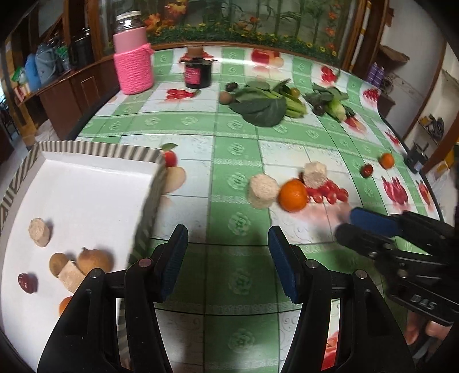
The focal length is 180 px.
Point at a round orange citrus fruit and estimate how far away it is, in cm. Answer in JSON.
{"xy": [292, 197], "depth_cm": 15.2}
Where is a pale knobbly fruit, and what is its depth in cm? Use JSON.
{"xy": [89, 259], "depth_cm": 9.7}
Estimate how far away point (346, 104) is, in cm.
38.8
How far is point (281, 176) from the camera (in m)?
0.196
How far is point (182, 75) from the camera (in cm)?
36.7
